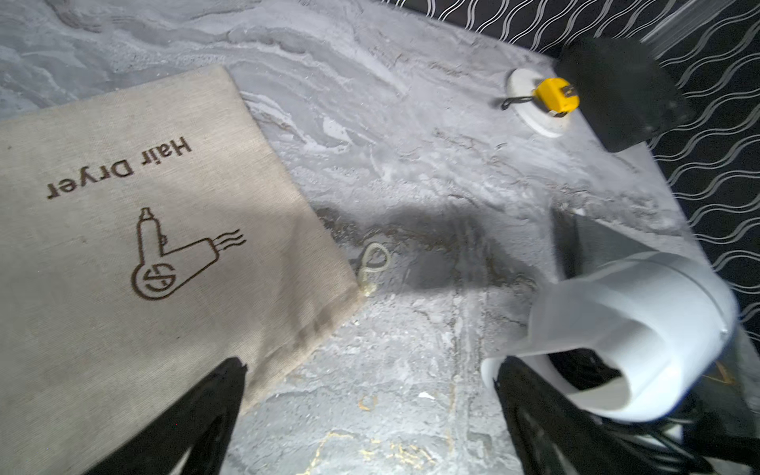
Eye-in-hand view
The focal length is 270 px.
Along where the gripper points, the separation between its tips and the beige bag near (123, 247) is 9 cm.
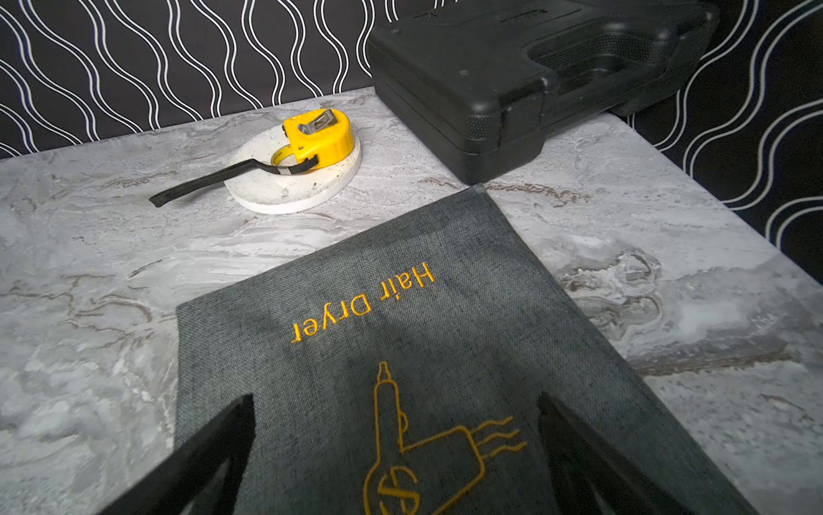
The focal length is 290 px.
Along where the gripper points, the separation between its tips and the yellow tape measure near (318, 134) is 20 cm.
